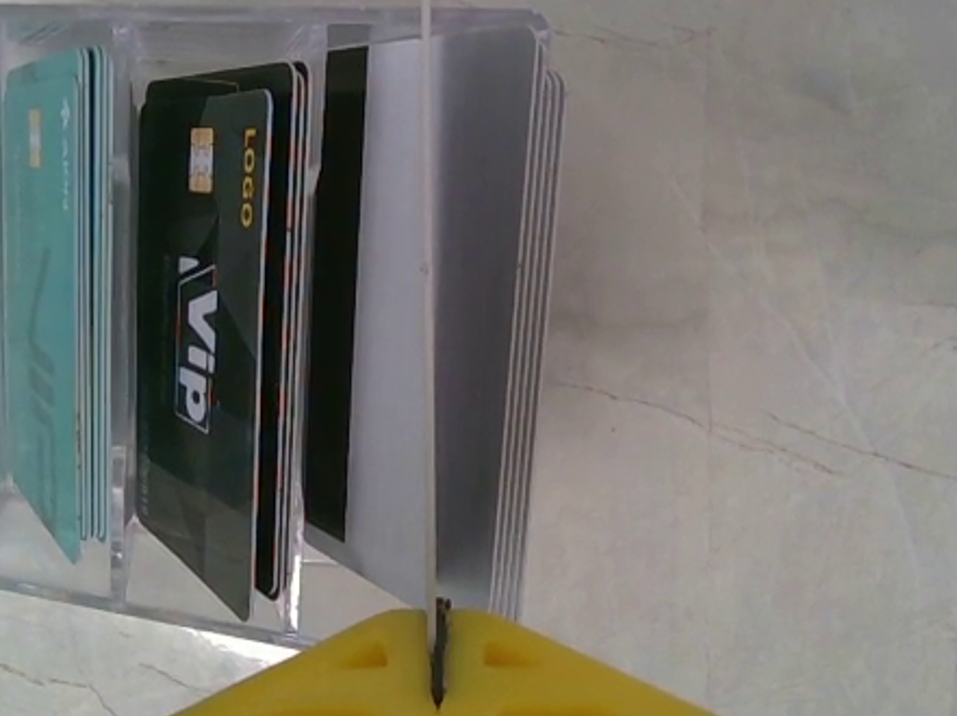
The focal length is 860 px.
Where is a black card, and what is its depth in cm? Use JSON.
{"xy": [205, 142], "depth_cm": 13.8}
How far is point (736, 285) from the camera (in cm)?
18.4
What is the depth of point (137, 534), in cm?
15.2
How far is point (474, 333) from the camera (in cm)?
12.1
